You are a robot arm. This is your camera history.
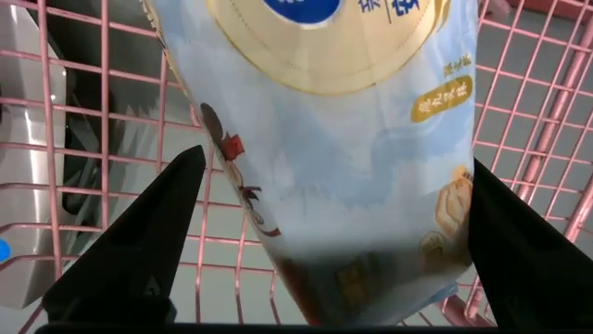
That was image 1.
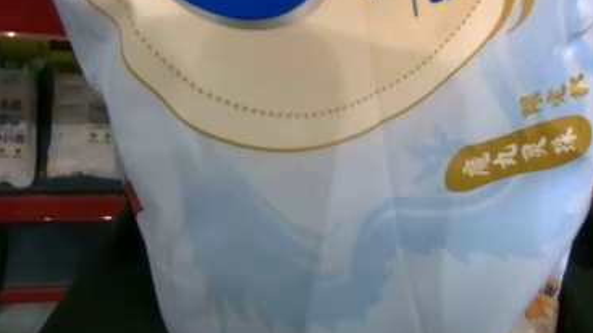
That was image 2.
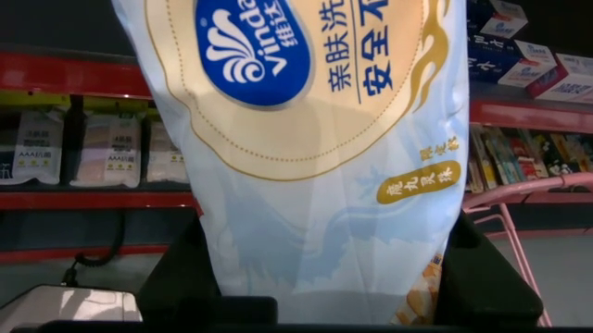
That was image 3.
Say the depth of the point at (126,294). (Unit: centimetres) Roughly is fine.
90 centimetres
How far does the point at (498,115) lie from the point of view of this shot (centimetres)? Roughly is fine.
47 centimetres
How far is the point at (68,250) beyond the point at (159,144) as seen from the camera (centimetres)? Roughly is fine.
23 centimetres
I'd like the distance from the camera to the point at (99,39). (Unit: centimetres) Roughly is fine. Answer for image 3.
33 centimetres
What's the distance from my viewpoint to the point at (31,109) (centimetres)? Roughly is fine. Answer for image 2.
72 centimetres
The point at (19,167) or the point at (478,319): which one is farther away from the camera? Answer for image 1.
the point at (19,167)
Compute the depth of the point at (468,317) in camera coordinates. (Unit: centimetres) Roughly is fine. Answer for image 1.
27 centimetres
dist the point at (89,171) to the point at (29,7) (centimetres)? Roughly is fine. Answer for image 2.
40 centimetres
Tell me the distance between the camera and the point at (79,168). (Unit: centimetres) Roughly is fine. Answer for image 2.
71 centimetres
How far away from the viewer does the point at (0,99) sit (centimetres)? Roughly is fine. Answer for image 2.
71 centimetres
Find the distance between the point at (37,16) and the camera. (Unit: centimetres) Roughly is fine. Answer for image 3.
33 centimetres
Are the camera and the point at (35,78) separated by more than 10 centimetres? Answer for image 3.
yes
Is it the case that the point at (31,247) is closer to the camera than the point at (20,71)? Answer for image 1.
no
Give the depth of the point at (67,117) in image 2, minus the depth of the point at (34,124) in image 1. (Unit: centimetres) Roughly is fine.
23 centimetres
